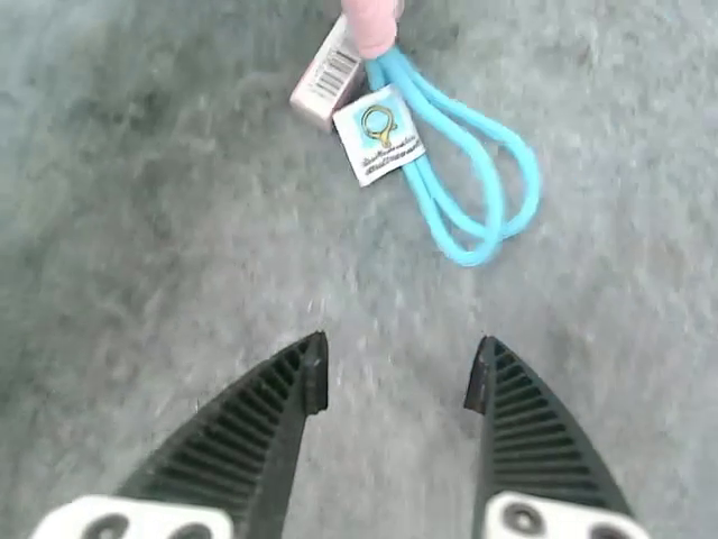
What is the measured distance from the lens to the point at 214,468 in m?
0.086

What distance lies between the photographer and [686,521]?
8.47 inches

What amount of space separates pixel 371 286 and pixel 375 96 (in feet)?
0.244

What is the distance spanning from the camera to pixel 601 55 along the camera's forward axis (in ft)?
0.706

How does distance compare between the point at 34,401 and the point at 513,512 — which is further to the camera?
the point at 34,401

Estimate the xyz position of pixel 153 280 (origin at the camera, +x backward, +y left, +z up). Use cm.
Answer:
(-19.0, 8.1, -0.4)

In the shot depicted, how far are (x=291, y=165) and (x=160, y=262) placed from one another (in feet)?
0.201

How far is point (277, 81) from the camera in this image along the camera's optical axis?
0.647 feet

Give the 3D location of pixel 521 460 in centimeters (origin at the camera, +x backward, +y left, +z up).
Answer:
(-9.0, -2.7, -3.4)

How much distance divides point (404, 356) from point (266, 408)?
104 mm

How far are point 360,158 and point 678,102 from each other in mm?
142

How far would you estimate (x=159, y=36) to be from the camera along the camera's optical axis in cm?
19.2

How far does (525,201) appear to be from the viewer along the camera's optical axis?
0.206 m

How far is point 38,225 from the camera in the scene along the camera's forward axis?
0.186 metres

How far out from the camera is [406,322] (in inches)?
7.95

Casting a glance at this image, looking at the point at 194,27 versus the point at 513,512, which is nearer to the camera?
the point at 513,512

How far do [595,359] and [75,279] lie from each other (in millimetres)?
207

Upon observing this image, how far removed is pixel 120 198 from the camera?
190 mm

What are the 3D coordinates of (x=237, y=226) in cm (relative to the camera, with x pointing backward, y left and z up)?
(-19.4, 5.0, 1.7)

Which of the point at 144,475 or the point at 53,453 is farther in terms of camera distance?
the point at 53,453

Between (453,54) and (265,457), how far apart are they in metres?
0.176
